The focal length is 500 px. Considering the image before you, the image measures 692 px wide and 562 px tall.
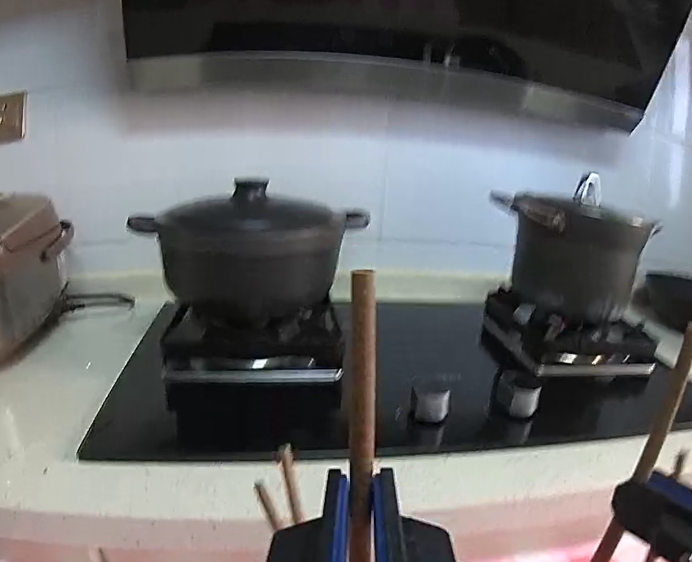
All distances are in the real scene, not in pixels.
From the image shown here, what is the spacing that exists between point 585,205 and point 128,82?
0.77 meters

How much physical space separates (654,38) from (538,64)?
233 mm

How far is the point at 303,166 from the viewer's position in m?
0.89

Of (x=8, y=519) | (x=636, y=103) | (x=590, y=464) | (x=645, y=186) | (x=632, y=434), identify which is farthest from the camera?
(x=645, y=186)

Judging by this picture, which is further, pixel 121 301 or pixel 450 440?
pixel 121 301

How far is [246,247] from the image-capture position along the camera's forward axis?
53.0cm

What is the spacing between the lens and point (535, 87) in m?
0.79

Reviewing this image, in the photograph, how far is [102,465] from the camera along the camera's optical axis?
399 millimetres

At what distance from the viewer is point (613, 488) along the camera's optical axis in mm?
398

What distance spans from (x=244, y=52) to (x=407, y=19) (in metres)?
0.25

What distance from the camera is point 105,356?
0.62 m

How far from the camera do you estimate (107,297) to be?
0.82 metres

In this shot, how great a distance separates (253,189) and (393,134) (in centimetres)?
38.4

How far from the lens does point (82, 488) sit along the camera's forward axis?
1.198ft

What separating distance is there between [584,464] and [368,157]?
64.4cm

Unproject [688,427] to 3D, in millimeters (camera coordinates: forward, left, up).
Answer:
(495, -420, -163)

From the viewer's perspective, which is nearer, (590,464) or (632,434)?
(590,464)

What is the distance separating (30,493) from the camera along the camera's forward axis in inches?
13.69

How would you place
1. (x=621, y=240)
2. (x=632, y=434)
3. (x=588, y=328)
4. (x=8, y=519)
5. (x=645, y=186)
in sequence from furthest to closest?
(x=645, y=186)
(x=588, y=328)
(x=621, y=240)
(x=632, y=434)
(x=8, y=519)

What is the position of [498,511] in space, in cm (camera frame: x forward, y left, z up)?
(38.4, -13.1, -19.3)

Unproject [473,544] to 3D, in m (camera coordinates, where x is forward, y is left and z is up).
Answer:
(0.407, -0.118, -0.239)

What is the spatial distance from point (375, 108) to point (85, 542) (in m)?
0.80
